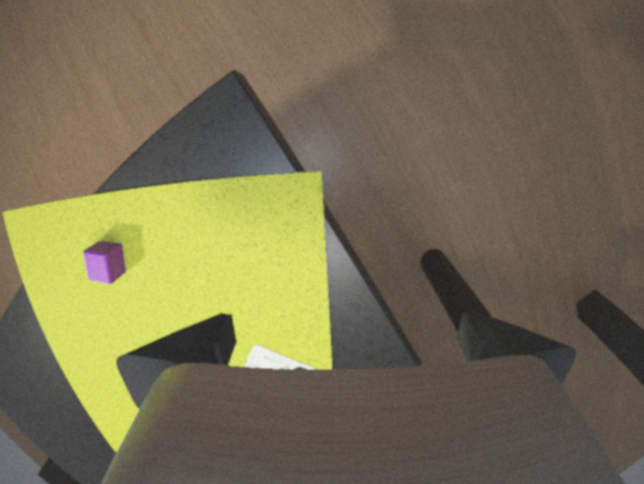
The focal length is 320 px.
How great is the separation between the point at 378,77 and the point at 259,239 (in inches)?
31.87

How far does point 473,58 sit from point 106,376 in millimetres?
1118

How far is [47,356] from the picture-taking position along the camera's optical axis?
10.98 inches

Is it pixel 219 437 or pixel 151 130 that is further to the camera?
pixel 151 130

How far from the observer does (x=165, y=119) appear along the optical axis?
2.929ft

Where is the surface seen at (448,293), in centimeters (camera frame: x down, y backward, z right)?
(13.0, -77.4, 32.3)

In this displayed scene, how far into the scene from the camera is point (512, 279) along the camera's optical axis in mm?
1042

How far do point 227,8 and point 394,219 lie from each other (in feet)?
2.766

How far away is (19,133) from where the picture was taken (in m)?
0.894

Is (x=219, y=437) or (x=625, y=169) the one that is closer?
(x=219, y=437)

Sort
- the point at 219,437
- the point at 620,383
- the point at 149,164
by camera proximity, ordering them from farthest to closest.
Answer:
1. the point at 620,383
2. the point at 149,164
3. the point at 219,437

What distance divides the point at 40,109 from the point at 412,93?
139.9 cm

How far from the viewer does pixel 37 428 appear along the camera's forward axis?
0.362 metres

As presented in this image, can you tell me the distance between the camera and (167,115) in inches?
34.99

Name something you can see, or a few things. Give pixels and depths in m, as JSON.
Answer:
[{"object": "block", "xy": [105, 262], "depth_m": 0.196}]

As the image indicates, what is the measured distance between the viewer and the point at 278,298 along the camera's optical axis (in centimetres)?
22.7

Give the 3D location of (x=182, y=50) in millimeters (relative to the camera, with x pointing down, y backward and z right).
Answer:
(-594, -815, -432)

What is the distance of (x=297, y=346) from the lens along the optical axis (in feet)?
0.795
